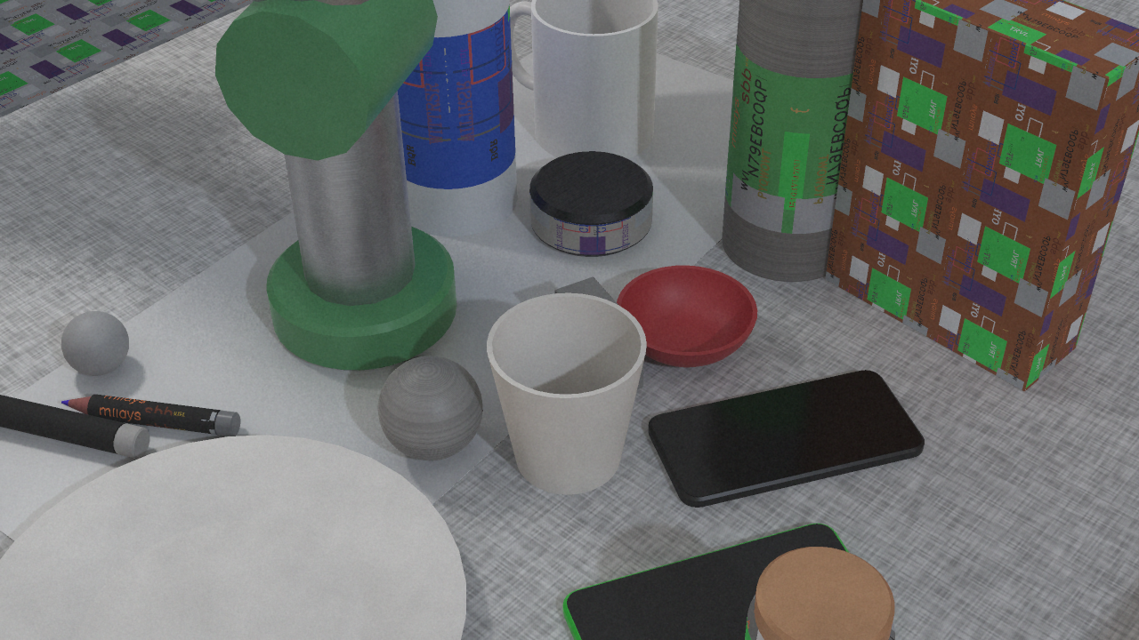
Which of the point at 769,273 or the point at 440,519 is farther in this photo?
the point at 769,273

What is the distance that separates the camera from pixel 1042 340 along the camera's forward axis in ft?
2.75

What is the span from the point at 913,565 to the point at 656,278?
254 millimetres

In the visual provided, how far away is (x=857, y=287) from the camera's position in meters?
0.93

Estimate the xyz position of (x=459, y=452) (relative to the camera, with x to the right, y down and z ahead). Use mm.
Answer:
(-64, 77, 824)

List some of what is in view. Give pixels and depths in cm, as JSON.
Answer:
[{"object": "phone", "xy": [783, 437], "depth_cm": 82.0}, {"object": "mug", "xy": [591, 74], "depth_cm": 100.2}]

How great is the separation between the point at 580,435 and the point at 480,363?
144 mm

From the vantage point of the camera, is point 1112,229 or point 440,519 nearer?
point 440,519

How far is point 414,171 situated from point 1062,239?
418 millimetres

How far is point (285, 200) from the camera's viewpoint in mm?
1021

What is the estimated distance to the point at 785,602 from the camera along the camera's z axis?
0.60 m

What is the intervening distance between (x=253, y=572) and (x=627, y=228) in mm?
349

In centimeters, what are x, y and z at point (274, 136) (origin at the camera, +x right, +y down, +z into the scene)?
(-16.3, -10.2, 78.5)

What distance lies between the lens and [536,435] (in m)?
0.76

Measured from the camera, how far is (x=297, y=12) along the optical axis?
28.81 inches

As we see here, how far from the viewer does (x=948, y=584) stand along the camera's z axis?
0.75m

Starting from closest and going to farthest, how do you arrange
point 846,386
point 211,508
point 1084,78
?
point 1084,78, point 211,508, point 846,386

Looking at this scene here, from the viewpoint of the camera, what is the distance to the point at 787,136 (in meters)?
0.87
